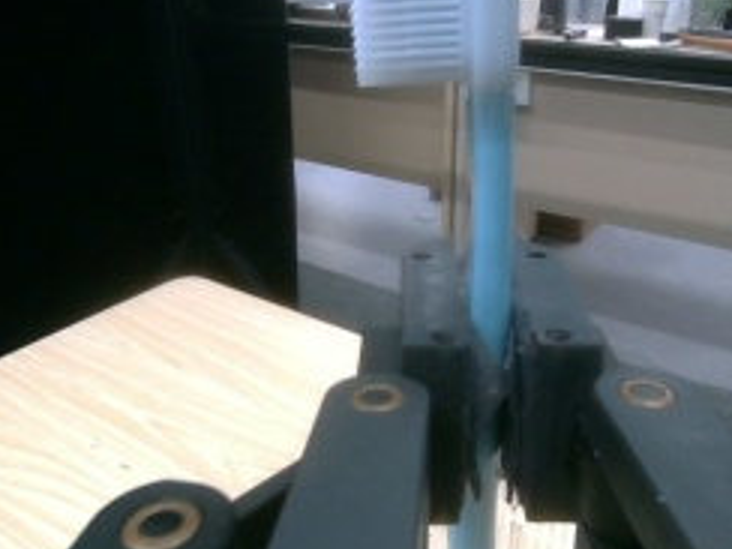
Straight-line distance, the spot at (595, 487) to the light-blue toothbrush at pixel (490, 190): 0.04 m.
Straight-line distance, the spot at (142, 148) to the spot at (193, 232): 0.22 m.
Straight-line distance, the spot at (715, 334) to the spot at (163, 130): 1.49 m.
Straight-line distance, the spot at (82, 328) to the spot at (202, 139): 0.94 m.
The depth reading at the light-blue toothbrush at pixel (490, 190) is 0.08 m.
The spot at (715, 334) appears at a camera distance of 1.71 m.
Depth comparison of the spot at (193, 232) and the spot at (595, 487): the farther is the spot at (193, 232).
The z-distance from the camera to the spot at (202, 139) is 1.44 m.
